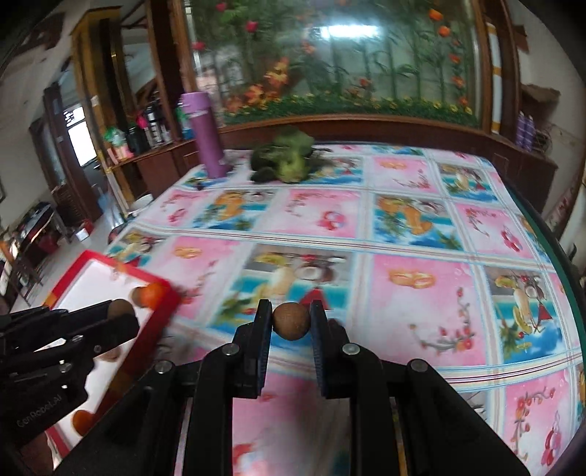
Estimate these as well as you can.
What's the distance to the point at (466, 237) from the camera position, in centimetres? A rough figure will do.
24 cm.

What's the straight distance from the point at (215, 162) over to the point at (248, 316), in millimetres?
409 mm.

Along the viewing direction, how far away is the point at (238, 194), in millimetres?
412 mm.

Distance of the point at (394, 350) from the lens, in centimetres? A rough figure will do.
16 cm.

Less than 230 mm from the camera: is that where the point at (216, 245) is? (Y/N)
N.

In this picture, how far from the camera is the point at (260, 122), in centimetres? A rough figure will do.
116 cm.

